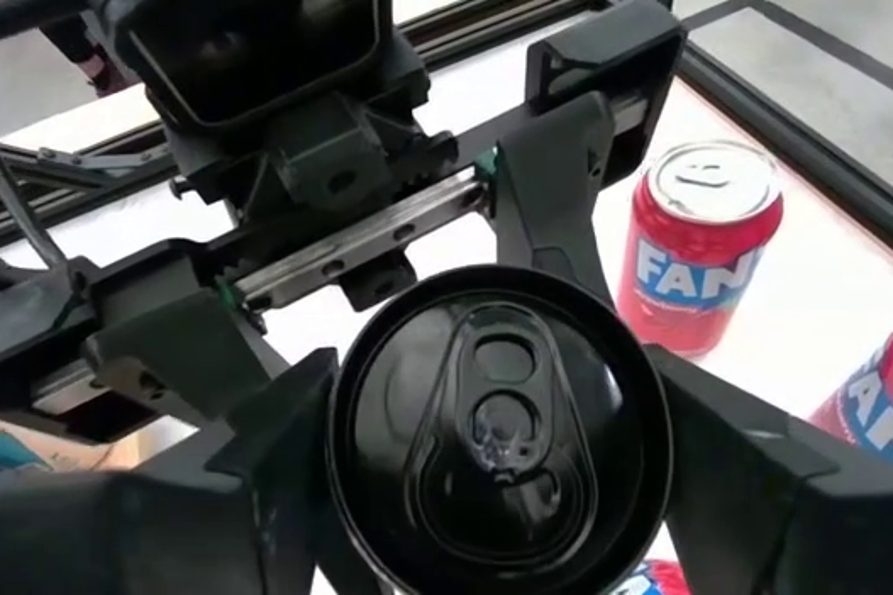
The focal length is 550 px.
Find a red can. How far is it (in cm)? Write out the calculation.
Location: (707, 207)
Endpoints: (632, 210), (753, 272)
Apparent span = sqrt((753 - 632)**2 + (272 - 210)**2) = 136 px
Actual span ~ 6.2 cm
Depth = focal length * actual span / apparent span = 550 * 6.2 / 136 = 25.1 cm
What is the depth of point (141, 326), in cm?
11.2
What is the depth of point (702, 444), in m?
0.082
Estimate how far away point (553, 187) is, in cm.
12.6
